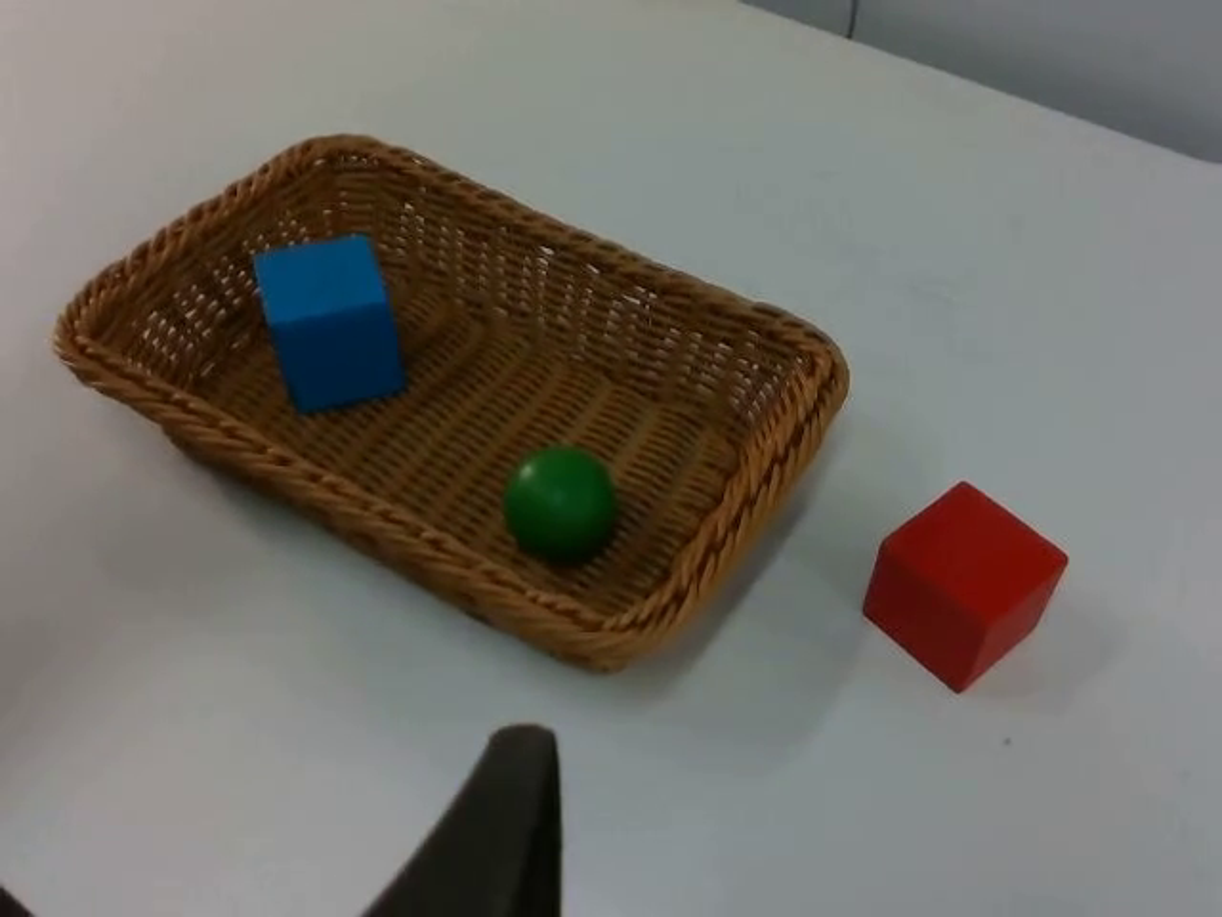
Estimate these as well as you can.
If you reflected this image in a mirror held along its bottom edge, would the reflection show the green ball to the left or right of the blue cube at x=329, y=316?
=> right
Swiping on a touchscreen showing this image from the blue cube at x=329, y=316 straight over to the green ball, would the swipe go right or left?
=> right
